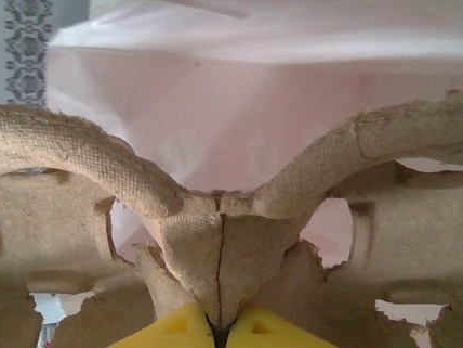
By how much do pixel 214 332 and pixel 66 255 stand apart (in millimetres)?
53

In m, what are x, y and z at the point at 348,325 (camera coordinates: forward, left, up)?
(0.111, -0.030, -0.039)

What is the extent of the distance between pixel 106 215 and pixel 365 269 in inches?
2.57

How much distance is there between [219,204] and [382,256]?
4.7 centimetres

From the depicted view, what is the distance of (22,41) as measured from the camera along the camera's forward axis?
0.644 metres

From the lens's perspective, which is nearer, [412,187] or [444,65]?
[412,187]

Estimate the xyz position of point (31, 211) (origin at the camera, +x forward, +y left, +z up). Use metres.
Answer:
(0.104, 0.050, -0.009)

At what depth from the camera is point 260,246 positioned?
0.086 metres

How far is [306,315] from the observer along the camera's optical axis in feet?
0.347

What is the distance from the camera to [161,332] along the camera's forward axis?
0.077 metres

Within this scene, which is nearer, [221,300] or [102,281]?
[221,300]

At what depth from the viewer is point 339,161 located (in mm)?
76

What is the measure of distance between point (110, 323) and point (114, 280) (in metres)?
0.012

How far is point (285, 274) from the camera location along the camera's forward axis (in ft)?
0.320

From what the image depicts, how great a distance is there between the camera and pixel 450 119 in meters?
0.072

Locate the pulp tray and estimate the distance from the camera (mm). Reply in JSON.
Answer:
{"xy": [5, 165], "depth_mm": 85}

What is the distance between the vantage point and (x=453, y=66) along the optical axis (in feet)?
1.001

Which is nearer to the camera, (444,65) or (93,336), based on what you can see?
(93,336)
